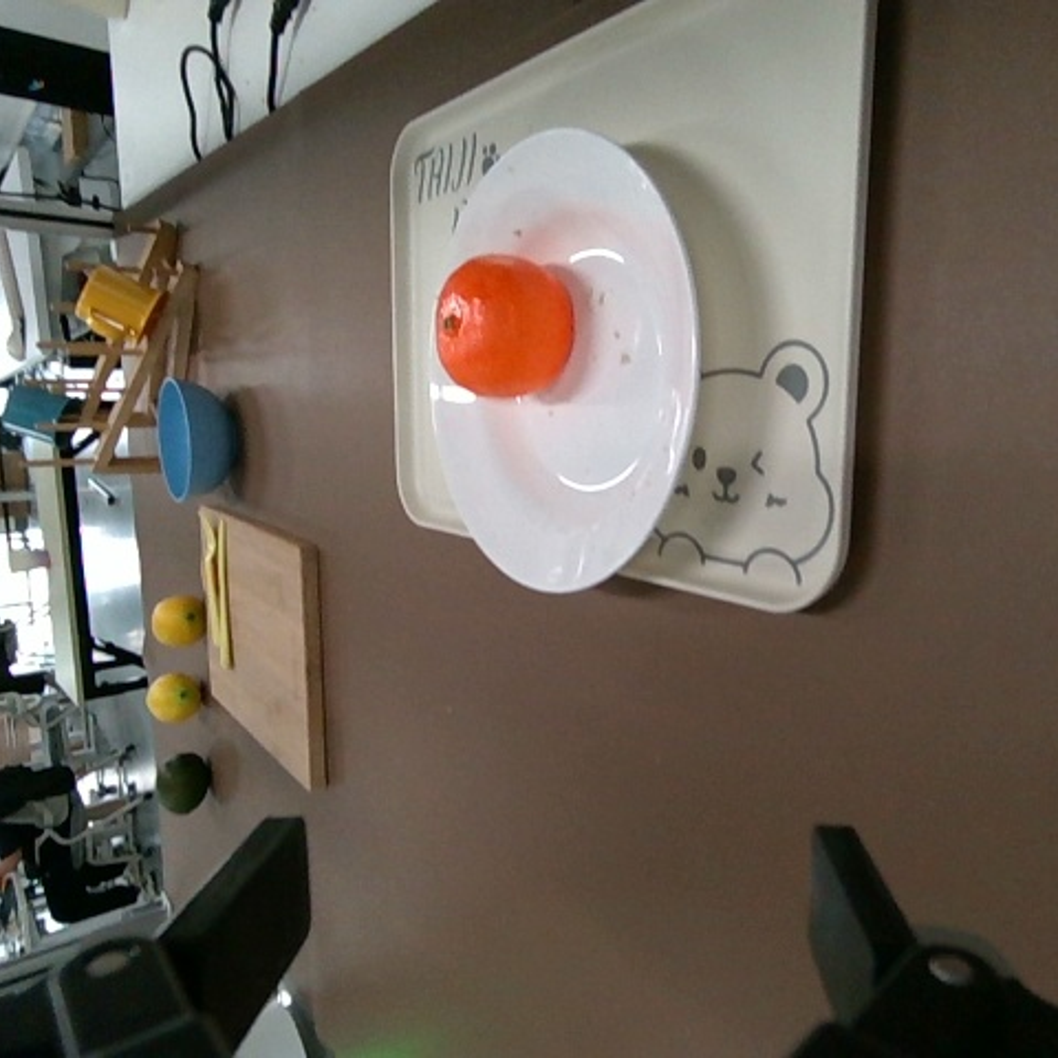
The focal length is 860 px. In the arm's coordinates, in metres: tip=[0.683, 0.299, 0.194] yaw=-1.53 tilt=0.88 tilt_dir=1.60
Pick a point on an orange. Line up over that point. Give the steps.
Orange: pixel (501, 307)
Where the gripper would land: (1029, 663)
Error right in the image ≈ -0.236 m
Error up in the image ≈ 0.143 m
Image right, in the arm's axes = (cos(yaw), sin(yaw)) = (cos(-1.53), sin(-1.53)) = (0.041, -0.999)
Image up, in the arm's axes = (-sin(yaw), cos(yaw)) = (0.999, 0.041)
Move = error right × image right + error up × image up = -0.236 × (0.041, -0.999) + 0.143 × (0.999, 0.041) = (0.133, 0.242) m
Target = tip + move = (0.683, 0.299) + (0.133, 0.242) = (0.816, 0.541) m
Distance to move = √(0.133² + 0.242²) = 0.276 m
Lined up already (within 0.02 m)? 0.276 ≥ 0.02, so no
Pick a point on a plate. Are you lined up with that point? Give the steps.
Plate: pixel (560, 474)
Where the gripper would land: (1029, 663)
Error right in the image ≈ -0.261 m
Error up in the image ≈ 0.059 m
Image right, in the arm's axes = (cos(yaw), sin(yaw)) = (cos(-1.53), sin(-1.53)) = (0.041, -0.999)
Image up, in the arm's axes = (-sin(yaw), cos(yaw)) = (0.999, 0.041)
Move = error right × image right + error up × image up = -0.261 × (0.041, -0.999) + 0.059 × (0.999, 0.041) = (0.048, 0.263) m
Target = tip + move = (0.683, 0.299) + (0.048, 0.263) = (0.731, 0.562) m
Distance to move = √(0.048² + 0.263²) = 0.267 m
Lined up (within 0.02 m)? 0.267 ≥ 0.02, so no
